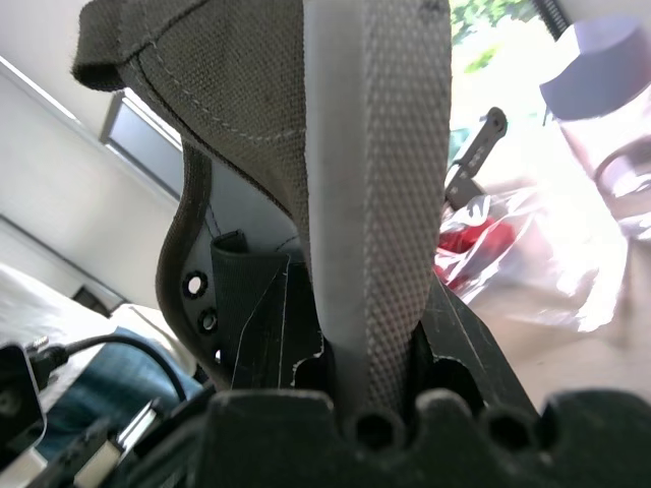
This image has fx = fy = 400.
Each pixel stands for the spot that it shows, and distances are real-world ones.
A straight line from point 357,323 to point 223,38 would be 2.4 inches long.
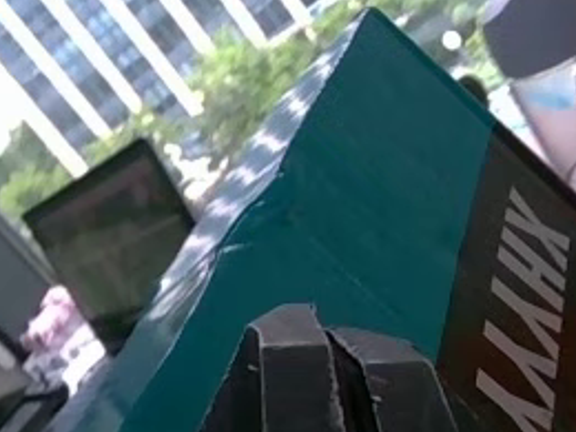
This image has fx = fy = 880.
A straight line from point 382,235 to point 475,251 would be 1.3 inches long.
